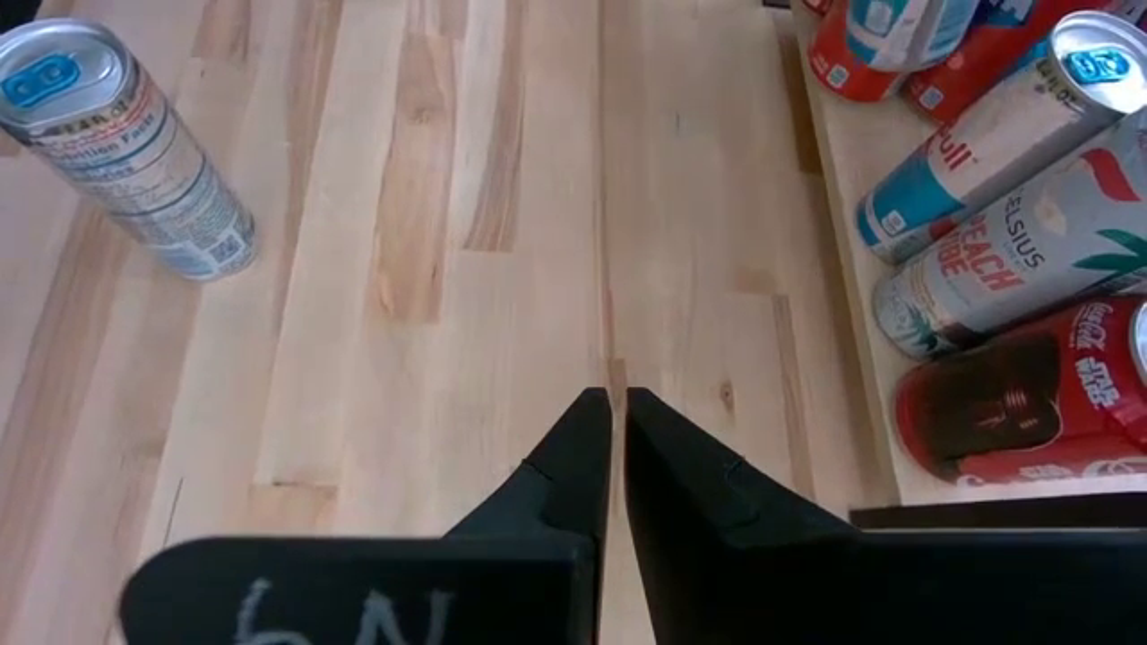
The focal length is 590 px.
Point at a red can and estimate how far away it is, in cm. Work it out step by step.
Position in the image: (1022, 411)
Endpoints: (1018, 328), (1031, 478)
Size in the image = √((1031 - 1018)² + (478 - 328)²) = 151 px
Real size ≈ 6.3 cm
Distance = focal length × real size / size in the image = 590 × 6.3 / 151 = 24.6 cm
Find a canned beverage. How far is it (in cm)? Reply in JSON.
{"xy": [85, 108], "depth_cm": 21.3}
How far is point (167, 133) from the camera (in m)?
0.24
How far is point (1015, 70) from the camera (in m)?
0.24
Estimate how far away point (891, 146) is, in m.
0.37
